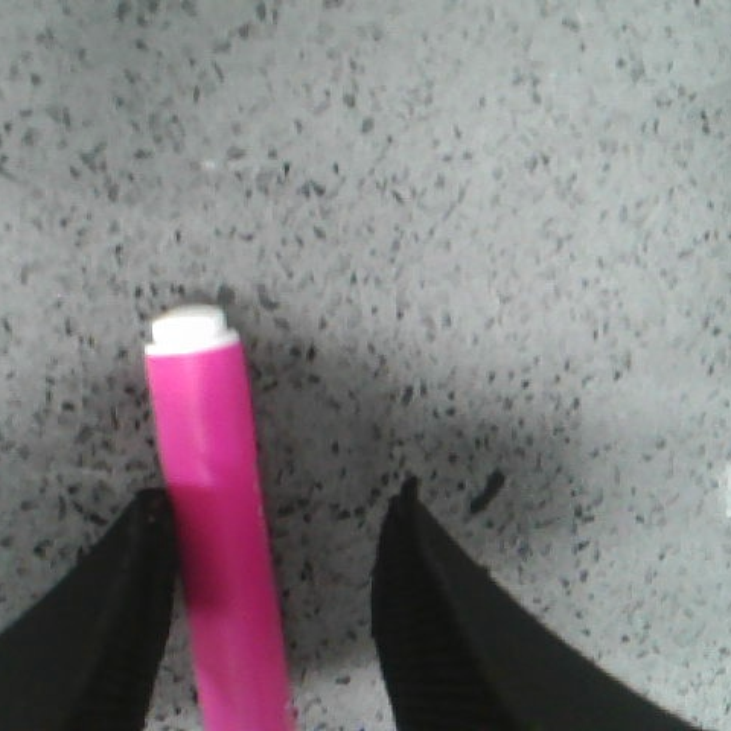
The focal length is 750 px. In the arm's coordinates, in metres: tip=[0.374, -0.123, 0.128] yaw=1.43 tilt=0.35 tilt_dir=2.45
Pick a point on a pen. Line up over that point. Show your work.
Pen: pixel (217, 520)
Where the gripper would land: (275, 548)
Gap right in the picture: about -0.010 m
Gap up in the picture: about 0.007 m
Picture right, in the arm's axes = (cos(yaw), sin(yaw)) = (cos(1.43), sin(1.43)) = (0.140, 0.990)
Picture up, in the arm's axes = (-sin(yaw), cos(yaw)) = (-0.990, 0.140)
Move = gap right * picture right + gap up * picture up = -0.010 * (0.140, 0.990) + 0.007 * (-0.990, 0.140) = (-0.008, -0.009) m
Target = tip + move = (0.374, -0.123) + (-0.008, -0.009) = (0.366, -0.132) m
Length of the move = sqrt((-0.008)^2 + (-0.009)^2) = 0.012 m
Lined up already (within 0.02 m)? 0.012 < 0.02, so yes
